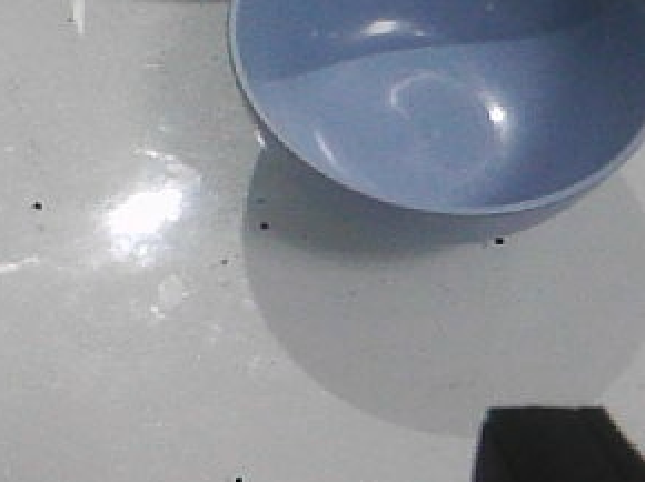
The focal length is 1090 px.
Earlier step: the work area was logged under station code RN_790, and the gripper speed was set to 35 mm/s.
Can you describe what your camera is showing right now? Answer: A round, empty bowl sits on a shiny pale surface marked with a few dark specks, with a dark object poking in at the bottom right.
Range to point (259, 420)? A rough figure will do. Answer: 34 cm
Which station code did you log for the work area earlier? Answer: The station code was RN_790.
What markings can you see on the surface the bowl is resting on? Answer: It has a few small black dots scattered across it.
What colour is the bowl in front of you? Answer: The bowl is blue.
